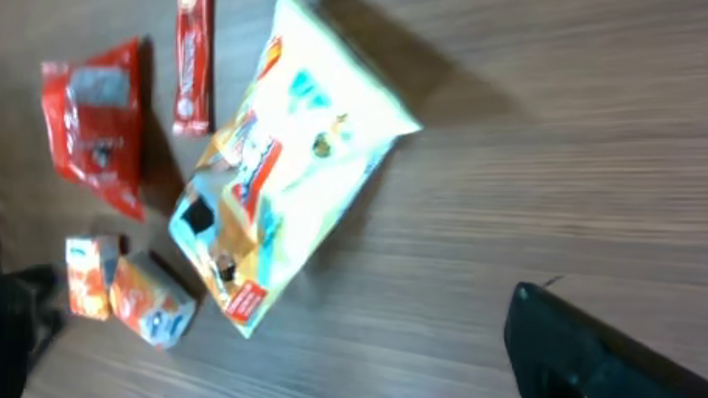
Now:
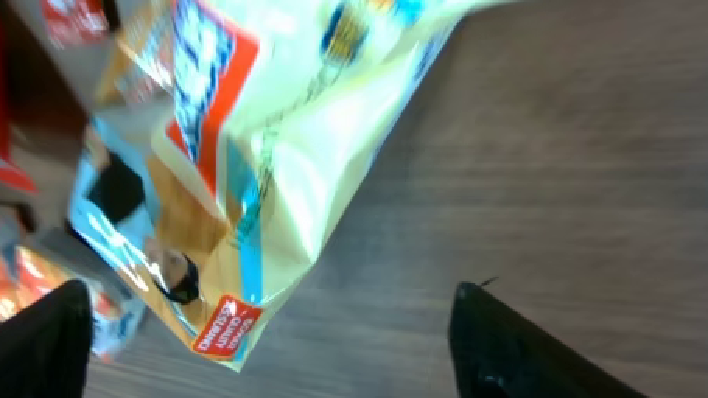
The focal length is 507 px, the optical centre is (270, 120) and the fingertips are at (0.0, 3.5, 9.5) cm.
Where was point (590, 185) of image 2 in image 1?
[453, 245]
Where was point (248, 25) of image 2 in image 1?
[279, 136]
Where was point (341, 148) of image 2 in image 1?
[321, 205]
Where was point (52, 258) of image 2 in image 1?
[138, 270]
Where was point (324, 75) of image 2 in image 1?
[313, 164]
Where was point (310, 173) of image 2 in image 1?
[304, 217]
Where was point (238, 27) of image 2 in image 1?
[275, 136]
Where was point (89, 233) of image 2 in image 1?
[179, 238]
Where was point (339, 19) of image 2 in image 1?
[320, 138]
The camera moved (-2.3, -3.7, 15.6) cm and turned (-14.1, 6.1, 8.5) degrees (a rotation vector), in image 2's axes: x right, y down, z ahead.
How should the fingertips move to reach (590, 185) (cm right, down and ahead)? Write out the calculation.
Match in image 1: (453, 245)
Lens distortion: small
Corrected for the turn = (453, 245) rotated by (14.1, -6.1, -8.5) degrees = (397, 93)
Parallax in x = 397 − 590 = -193 px
Pixels from centre = 397 − 270 = 127 px
Depth = (focal length × move right − pixels from centre × move ahead) ÷ parallax = (507 × (-2.3) − 127 × 15.6) ÷ (-193) = (-1166.1 − 1981.2) ÷ (-193) = -3147.3 ÷ (-193) = 16.3 cm
Right of the camera = (x − centre x) × depth ÷ focal length = (590 − 270) × 16.3 ÷ 507 = 10.3 cm
Down from the camera = (y − centre y) × depth ÷ focal length = (185 − 120) × 16.3 ÷ 507 = 2.1 cm
Offset = (right, down, depth) − fingertips = (10.3, 2.1, 16.3) − (0.0, 3.5, 9.5) = (10.3, -1.4, 6.8) cm
If I closed now, would that point be between the fingertips? no
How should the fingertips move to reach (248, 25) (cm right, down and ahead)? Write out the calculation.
Match in image 1: (279, 136)
Lens distortion: small, but the parallax is too slight for a reliable depth
Depth by eye ≈ 13.6 cm
Right of the camera = (x − centre x) × depth ÷ focal length = (248 − 270) × 13.6 ÷ 507 = -0.6 cm
Down from the camera = (y − centre y) × depth ÷ focal length = (25 − 120) × 13.6 ÷ 507 = -2.5 cm
Offset = (right, down, depth) − fingertips = (-0.6, -2.5, 13.6) − (0.0, 3.5, 9.5) = (-0.6, -6.0, 4.1) cm
If I closed now, would that point be between the fingertips? no
